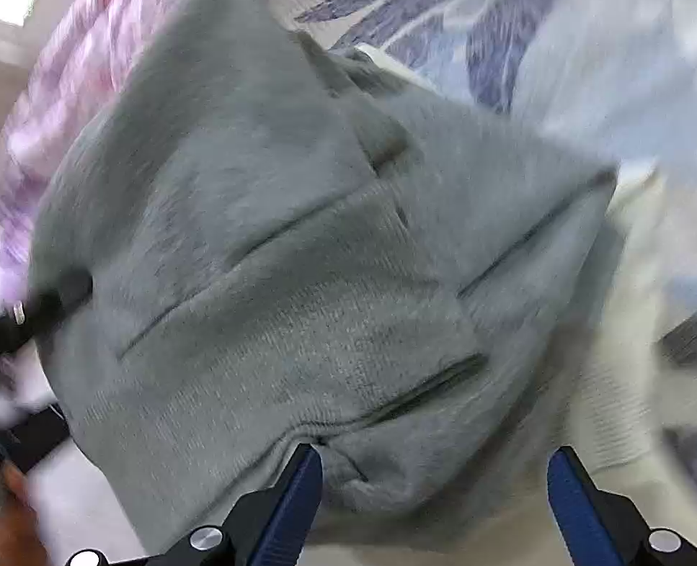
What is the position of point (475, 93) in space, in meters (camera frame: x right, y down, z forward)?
(0.092, -0.150, 0.316)

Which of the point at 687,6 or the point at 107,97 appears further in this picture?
the point at 107,97

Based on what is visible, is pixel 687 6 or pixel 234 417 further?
pixel 687 6

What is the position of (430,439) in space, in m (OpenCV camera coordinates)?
(0.024, 0.047, 0.126)

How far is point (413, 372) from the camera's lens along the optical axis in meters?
0.13

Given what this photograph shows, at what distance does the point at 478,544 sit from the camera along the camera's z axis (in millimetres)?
156

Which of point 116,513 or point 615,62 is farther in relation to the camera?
point 116,513

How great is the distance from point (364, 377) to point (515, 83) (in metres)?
0.27

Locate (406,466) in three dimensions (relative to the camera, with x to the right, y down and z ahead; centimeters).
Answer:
(1.6, 5.5, 12.5)

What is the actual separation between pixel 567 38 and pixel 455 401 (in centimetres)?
30.5

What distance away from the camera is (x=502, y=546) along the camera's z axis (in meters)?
0.15

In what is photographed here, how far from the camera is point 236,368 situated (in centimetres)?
14.4

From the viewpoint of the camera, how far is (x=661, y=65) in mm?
237

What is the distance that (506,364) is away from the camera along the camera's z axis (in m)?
0.14

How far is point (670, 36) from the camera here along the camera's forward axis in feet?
0.77

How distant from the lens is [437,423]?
0.13 m

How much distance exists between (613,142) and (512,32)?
135mm

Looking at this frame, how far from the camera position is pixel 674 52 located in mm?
231

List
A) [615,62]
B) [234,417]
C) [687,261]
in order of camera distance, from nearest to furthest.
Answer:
[234,417] < [687,261] < [615,62]

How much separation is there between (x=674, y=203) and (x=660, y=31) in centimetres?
15.2

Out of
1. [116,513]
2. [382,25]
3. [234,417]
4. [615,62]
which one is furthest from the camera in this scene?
[116,513]

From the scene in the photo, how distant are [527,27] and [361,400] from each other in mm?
330

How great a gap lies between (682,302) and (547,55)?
0.21 m
